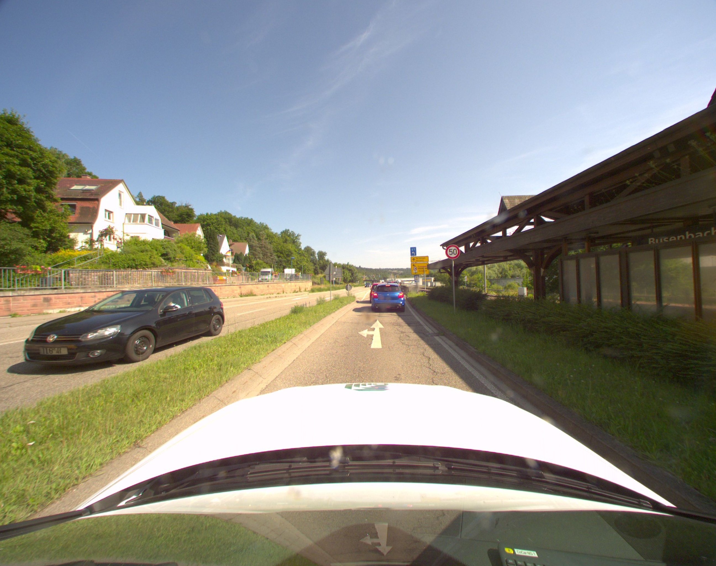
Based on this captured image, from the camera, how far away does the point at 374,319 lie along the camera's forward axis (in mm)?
10866

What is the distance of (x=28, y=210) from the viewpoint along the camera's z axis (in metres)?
21.1

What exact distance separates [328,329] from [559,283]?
7.01m

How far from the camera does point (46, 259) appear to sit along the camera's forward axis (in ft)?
65.2

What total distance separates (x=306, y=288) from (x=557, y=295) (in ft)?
125

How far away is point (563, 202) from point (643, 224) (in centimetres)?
337

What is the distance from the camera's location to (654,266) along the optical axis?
521cm

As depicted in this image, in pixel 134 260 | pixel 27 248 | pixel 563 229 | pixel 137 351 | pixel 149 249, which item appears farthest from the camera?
pixel 149 249

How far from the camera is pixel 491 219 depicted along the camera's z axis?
12891 millimetres

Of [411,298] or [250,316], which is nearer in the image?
[250,316]

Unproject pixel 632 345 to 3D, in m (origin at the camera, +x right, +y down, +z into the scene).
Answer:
(4.30, 1.01, 4.27)

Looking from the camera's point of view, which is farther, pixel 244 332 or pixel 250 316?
pixel 250 316

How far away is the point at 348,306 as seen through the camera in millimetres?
16050

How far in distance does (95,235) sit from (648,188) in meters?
40.0

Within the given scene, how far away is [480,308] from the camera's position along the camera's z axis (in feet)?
32.3

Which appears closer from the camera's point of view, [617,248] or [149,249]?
[617,248]

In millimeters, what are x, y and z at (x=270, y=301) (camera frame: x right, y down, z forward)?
(-7388, 1593, 21359)

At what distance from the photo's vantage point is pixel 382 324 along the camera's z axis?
366 inches

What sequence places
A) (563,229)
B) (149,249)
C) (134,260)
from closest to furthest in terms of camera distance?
(563,229) → (134,260) → (149,249)

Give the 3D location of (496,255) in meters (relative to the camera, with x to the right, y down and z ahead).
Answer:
(6.56, -1.25, 13.18)

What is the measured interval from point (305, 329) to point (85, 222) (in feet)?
110

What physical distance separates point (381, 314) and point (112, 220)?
34.8m

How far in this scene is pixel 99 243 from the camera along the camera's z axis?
23961 millimetres
